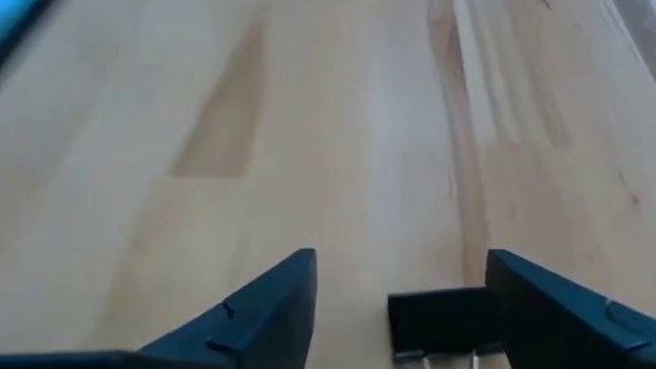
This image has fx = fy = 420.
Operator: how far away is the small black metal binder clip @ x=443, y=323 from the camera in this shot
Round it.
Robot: 5 in
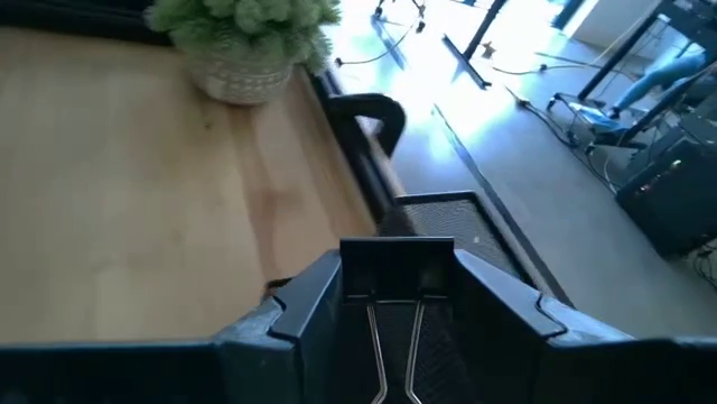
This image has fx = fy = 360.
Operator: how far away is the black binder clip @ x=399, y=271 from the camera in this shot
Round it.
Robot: 4 in
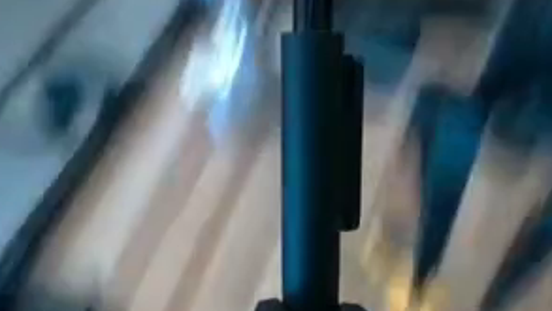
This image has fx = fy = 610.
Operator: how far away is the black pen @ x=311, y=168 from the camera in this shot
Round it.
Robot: 4 in
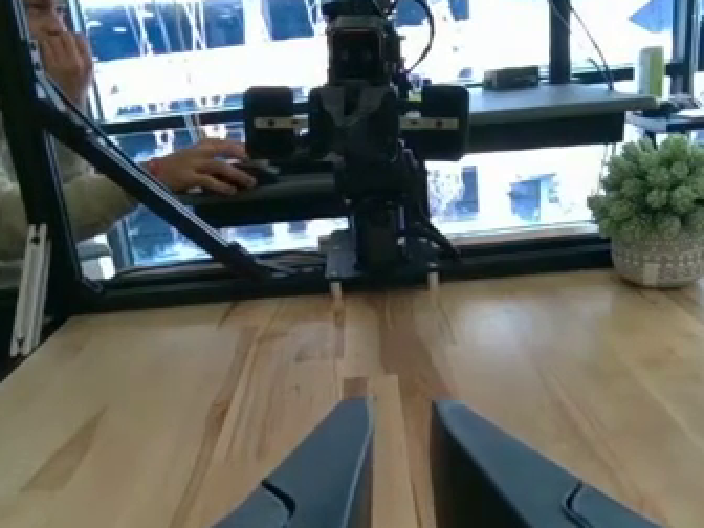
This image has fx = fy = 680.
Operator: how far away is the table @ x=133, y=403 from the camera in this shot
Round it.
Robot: 22 in
